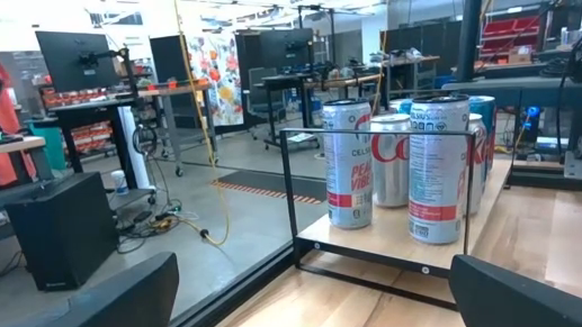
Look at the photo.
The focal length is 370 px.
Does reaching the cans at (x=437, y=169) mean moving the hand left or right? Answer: Looks like right.
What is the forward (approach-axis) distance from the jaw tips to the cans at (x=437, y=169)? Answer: 27.5 centimetres.
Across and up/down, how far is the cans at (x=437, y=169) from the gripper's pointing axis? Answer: Move the gripper 15.1 centimetres to the right and 3.8 centimetres down.
